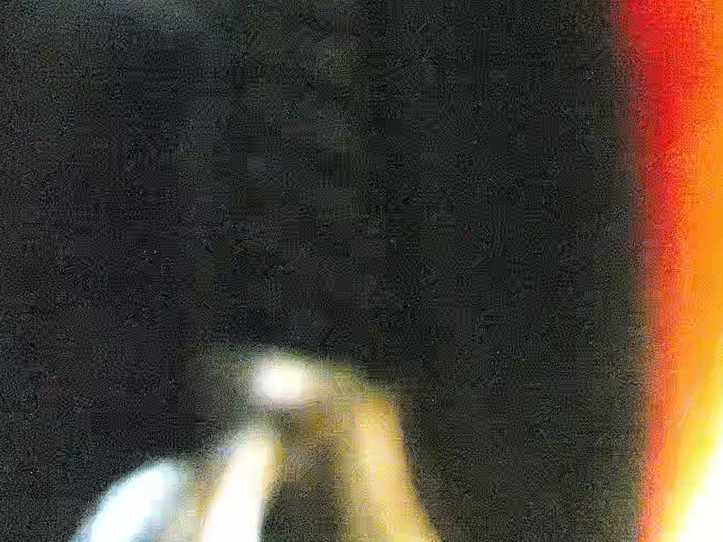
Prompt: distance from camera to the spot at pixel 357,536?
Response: 6.9 centimeters

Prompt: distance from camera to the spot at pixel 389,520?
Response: 7.1 centimeters

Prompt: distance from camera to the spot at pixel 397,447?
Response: 6.7 centimeters

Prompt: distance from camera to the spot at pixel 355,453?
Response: 6.2 centimeters

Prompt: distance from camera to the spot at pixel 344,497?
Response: 6.1 centimeters

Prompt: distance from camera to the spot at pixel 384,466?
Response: 6.5 centimeters

